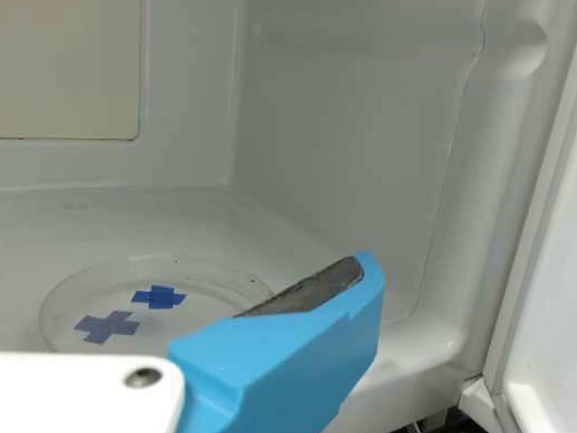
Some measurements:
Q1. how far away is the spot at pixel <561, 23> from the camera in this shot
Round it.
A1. About 19 centimetres.

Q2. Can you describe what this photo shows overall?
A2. A blue gripper finger with a dark pad reaches into a pale, boxy interior. Beyond it, a clear round item marked with two blue crosses lies on the floor, and a cream panel is set into a wall.

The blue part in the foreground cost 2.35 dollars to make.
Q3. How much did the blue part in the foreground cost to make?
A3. 2.35 dollars

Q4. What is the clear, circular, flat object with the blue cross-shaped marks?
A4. It looks like a clear glass plate, such as a turntable.

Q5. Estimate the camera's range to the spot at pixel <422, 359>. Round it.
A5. About 23 centimetres.

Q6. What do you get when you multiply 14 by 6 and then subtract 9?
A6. The result is 75.

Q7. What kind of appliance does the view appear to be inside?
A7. It appears to be inside a microwave oven.

